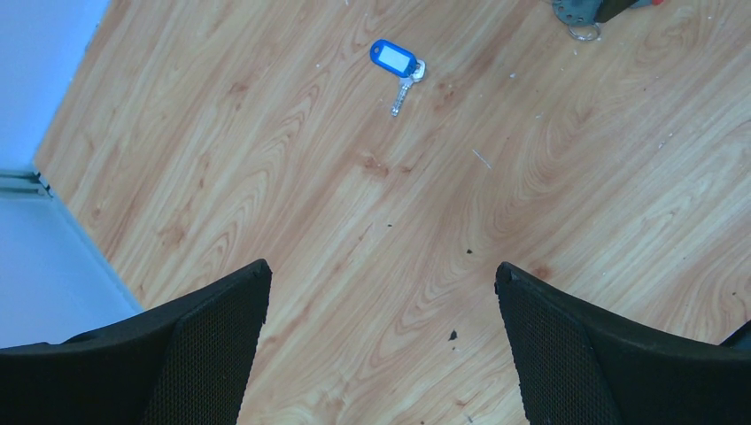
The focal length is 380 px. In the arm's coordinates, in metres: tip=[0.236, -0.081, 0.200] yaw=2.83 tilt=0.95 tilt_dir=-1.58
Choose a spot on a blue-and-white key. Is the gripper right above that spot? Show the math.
Blue-and-white key: at (392, 57)
Going straight down, the gripper lands at: (467, 243)
Gap right in the picture ≈ -0.066 m
Gap up in the picture ≈ 0.163 m
Picture right, in the arm's axes = (cos(yaw), sin(yaw)) = (cos(2.83), sin(2.83)) = (-0.952, 0.307)
Picture up, in the arm's axes = (-sin(yaw), cos(yaw)) = (-0.307, -0.952)
Move = gap right × picture right + gap up × picture up = -0.066 × (-0.952, 0.307) + 0.163 × (-0.307, -0.952) = (0.013, -0.175) m
New position = tip + move = (0.236, -0.081) + (0.013, -0.175) = (0.249, -0.256) m
Distance to move = √(0.013² + (-0.175)²) = 0.175 m
Lined up (within 0.02 m)? 0.175 ≥ 0.02, so no
